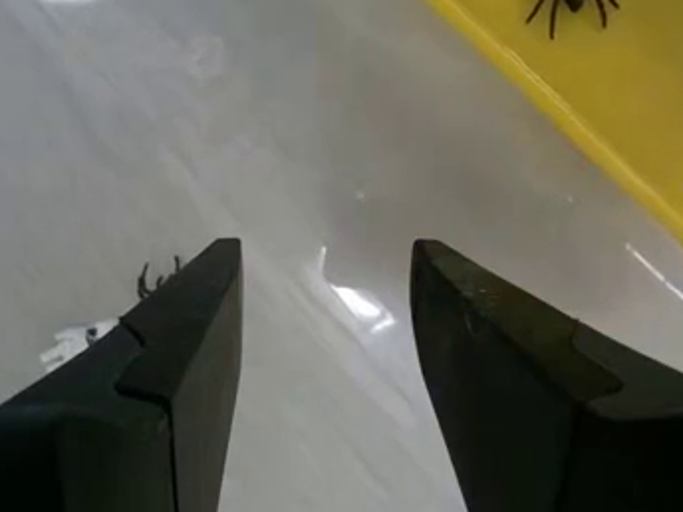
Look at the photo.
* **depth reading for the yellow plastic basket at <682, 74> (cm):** 20.2
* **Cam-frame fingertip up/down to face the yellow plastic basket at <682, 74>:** up
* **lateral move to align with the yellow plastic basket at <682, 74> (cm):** right 11.6
